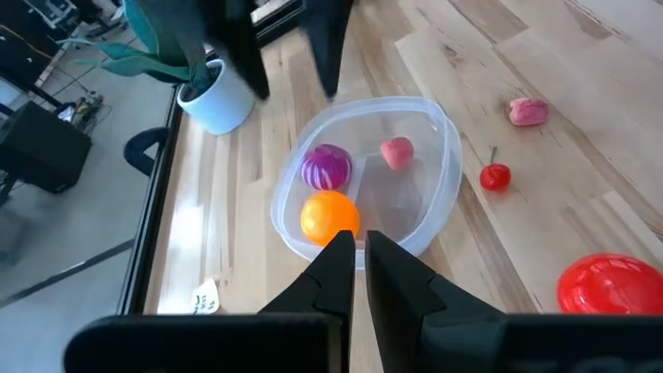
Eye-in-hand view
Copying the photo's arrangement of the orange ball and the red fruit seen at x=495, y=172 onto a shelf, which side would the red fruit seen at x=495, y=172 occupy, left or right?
right
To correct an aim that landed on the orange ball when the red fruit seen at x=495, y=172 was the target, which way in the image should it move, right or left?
right
